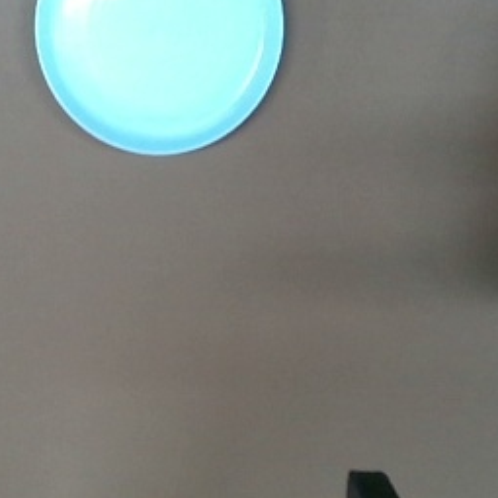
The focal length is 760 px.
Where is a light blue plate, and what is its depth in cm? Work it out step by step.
Pixel: (157, 18)
Edges: (36, 26), (282, 26)
Size in the image = 282 - 36 = 246 px
Actual size: about 18.5 cm
Depth = focal length * actual size / size in the image = 760 * 18.5 / 246 = 57.2 cm
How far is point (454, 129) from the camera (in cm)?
59.1
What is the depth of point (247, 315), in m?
0.634
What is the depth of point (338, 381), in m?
0.646
